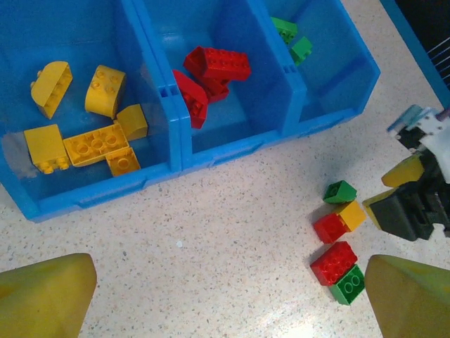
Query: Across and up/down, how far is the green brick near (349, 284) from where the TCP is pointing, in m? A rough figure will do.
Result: 0.17 meters to the right, 0.24 meters down
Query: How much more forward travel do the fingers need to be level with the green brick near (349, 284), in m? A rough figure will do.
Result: Around 0.19 meters
